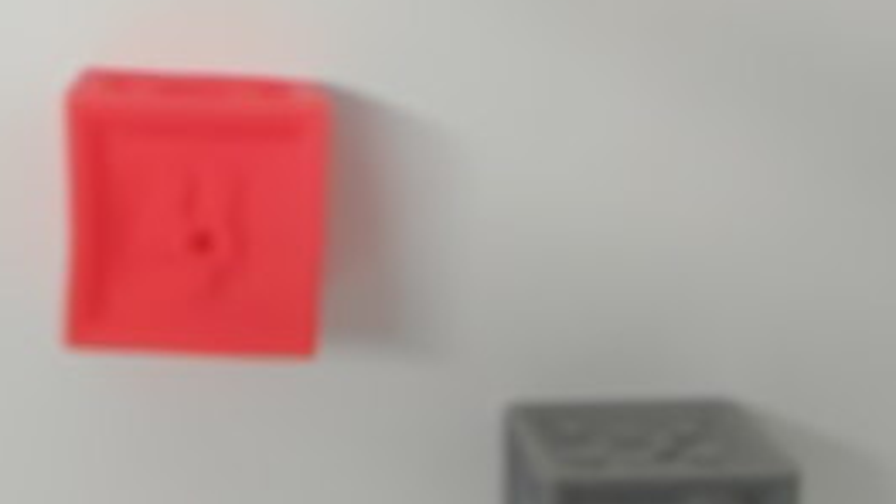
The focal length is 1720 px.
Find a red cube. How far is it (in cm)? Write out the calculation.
Location: (199, 171)
Edge pixels: (71, 209), (323, 220)
Apparent span = √((323 - 71)² + (220 - 209)²) = 252 px
Physical span ≈ 5.2 cm
Distance = focal length · physical span / apparent span = 1720 · 5.2 / 252 = 35.5 cm
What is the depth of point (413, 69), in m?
0.395
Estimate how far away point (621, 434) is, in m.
0.399
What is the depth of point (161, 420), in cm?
41.8
